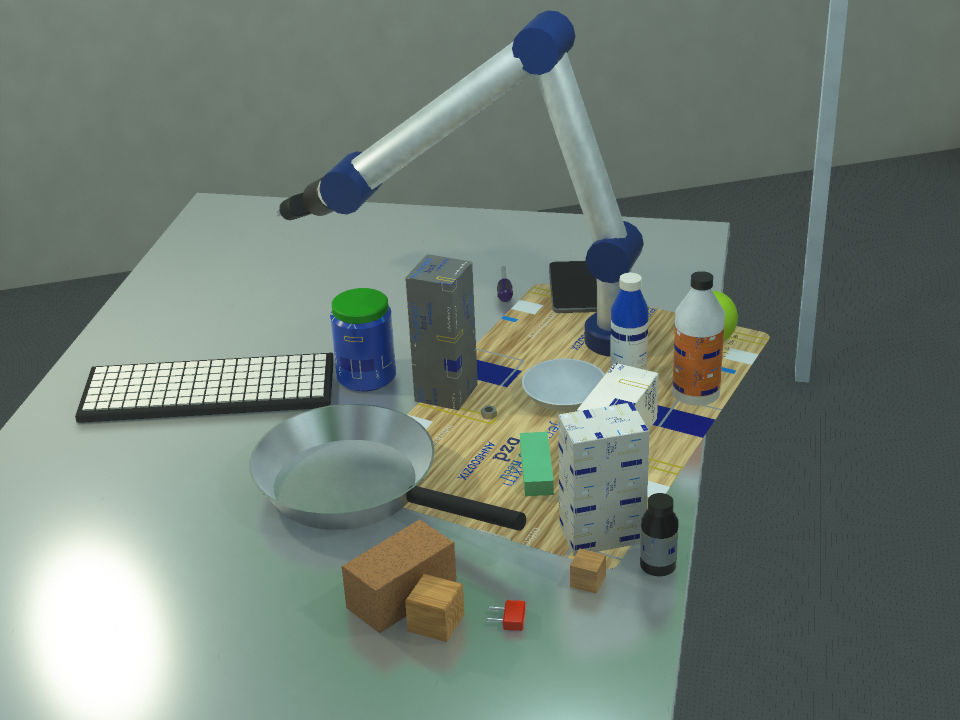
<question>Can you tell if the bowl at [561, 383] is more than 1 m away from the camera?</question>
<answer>Yes</answer>
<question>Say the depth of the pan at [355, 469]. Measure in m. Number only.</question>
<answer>1.90</answer>
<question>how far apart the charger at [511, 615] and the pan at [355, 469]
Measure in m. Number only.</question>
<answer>0.36</answer>
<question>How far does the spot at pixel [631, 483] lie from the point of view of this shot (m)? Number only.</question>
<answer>1.70</answer>
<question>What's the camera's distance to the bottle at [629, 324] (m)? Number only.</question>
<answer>2.00</answer>
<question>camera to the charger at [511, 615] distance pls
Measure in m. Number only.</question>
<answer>1.64</answer>
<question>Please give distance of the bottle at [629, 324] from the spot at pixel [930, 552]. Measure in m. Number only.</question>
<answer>1.37</answer>
